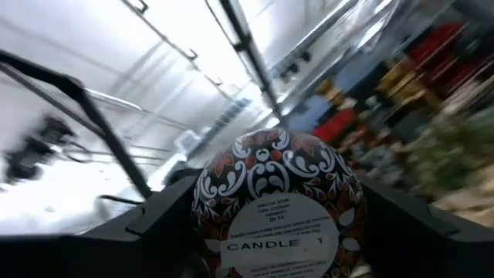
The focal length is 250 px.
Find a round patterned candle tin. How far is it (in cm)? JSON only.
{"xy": [277, 202], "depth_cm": 7.5}
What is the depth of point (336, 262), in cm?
7.9
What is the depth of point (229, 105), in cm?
412.2
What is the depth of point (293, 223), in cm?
7.5
